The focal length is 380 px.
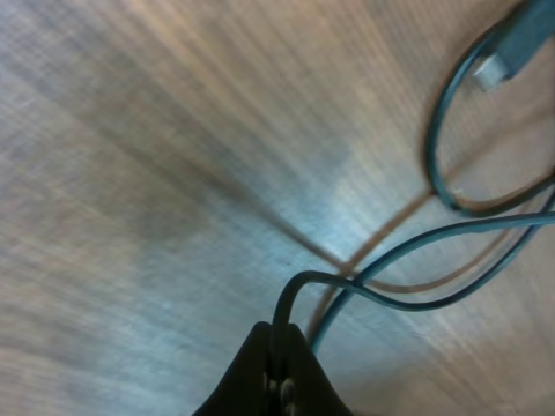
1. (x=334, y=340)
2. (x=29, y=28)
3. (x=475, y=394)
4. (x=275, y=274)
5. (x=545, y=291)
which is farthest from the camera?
(x=475, y=394)

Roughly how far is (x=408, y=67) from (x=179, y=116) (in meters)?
0.066

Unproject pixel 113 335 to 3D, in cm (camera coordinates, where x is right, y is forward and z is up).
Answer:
(-5.0, 11.4, -3.9)

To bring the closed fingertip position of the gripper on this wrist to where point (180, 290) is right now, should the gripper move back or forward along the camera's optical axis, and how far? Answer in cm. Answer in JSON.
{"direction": "forward", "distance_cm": 2.1}

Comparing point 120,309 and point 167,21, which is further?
point 120,309

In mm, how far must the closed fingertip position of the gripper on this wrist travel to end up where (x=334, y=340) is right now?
69

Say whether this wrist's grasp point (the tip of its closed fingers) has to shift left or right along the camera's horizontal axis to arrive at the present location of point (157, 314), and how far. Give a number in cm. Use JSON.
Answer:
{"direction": "left", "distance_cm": 3.7}

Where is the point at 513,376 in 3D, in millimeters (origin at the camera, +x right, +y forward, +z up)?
(161, 251, -114)

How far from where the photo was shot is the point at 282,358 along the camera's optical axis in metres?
0.076

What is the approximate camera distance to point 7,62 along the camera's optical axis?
7.4 centimetres

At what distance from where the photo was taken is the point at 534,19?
0.365ft

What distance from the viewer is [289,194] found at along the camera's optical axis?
0.113 metres

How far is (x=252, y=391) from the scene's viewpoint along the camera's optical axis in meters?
0.061

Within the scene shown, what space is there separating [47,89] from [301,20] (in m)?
0.059

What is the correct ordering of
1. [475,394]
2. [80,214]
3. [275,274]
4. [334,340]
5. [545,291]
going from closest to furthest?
[80,214], [275,274], [334,340], [545,291], [475,394]

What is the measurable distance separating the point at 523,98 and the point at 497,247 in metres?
0.070

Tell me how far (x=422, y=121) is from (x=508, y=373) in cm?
21.5

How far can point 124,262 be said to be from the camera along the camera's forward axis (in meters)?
0.104

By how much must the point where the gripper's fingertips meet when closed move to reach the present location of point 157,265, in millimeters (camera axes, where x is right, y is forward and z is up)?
(-34, 13, 18)

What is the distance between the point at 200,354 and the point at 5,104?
0.096 meters

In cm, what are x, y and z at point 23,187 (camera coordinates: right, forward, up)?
(-5.8, 8.6, 0.5)

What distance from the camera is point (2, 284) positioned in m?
0.095

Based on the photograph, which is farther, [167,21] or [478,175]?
[478,175]

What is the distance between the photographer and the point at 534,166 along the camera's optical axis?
0.495 ft

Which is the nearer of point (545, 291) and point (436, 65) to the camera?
point (436, 65)

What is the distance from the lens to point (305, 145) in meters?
0.107

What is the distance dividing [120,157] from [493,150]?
0.127m
